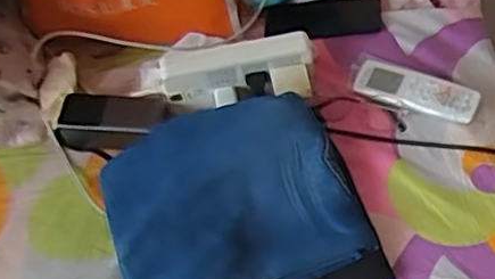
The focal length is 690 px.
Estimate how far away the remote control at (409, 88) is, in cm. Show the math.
Edges: (356, 74), (476, 111)
True size across the line of sight: about 16.1 cm
Size in the image = sqrt((476 - 356)^2 + (111 - 74)^2) = 126 px
Depth = focal length * true size / size in the image = 690 * 16.1 / 126 = 88.2 cm
